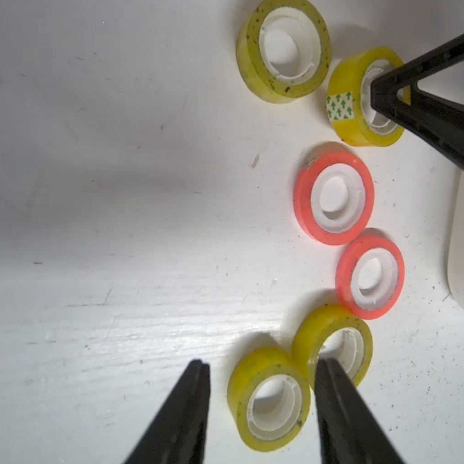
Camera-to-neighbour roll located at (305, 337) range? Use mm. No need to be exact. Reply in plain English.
181 mm, roughly.
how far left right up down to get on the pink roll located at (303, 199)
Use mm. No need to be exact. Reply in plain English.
Translate 21 mm right and 9 mm up.
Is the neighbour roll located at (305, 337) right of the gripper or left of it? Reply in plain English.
Right.
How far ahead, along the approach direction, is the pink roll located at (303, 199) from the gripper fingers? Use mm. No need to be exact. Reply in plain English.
Something like 94 mm.
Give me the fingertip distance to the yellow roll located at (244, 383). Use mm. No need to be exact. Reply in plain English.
82 mm in a straight line.
